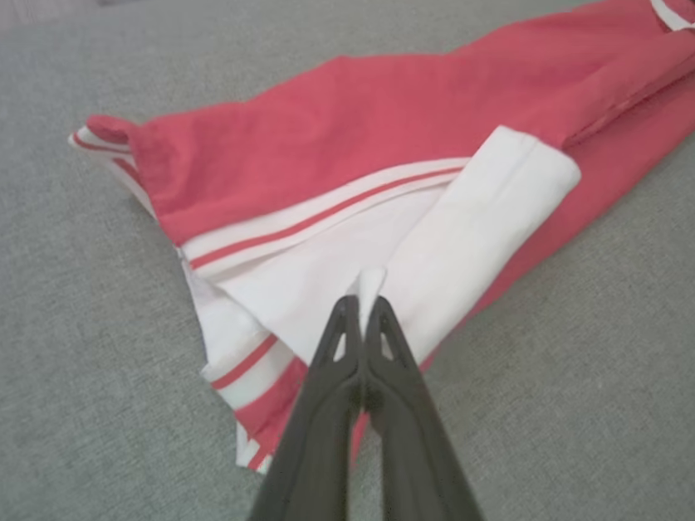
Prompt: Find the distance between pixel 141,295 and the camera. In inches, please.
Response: around 6.4 in

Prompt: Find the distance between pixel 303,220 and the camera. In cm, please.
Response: around 16.0 cm

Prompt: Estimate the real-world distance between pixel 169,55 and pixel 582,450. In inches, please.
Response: around 11.4 in

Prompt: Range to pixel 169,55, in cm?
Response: around 23.4 cm

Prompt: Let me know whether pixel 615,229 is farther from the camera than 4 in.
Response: yes

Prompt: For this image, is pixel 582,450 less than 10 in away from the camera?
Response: yes

